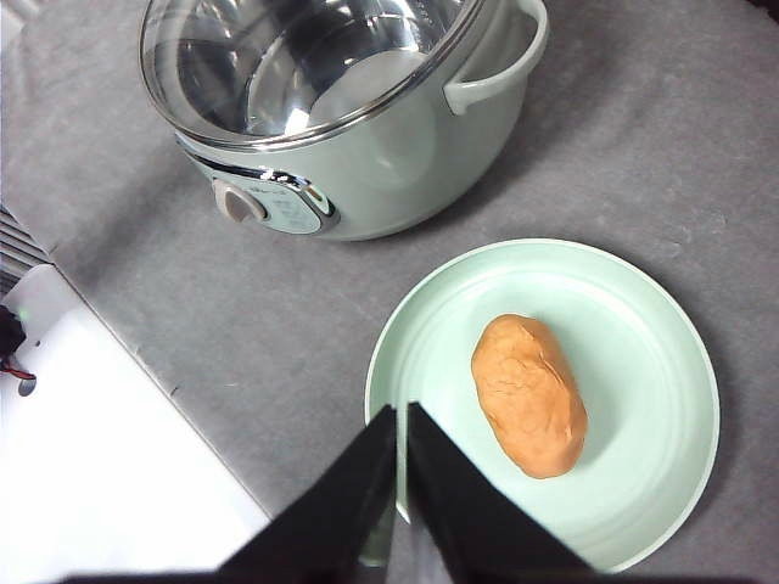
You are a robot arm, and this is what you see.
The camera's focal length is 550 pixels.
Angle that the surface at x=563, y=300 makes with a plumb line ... 78°
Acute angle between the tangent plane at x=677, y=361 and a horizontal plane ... 43°
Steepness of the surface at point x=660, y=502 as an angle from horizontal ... 41°
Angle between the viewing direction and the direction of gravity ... 28°
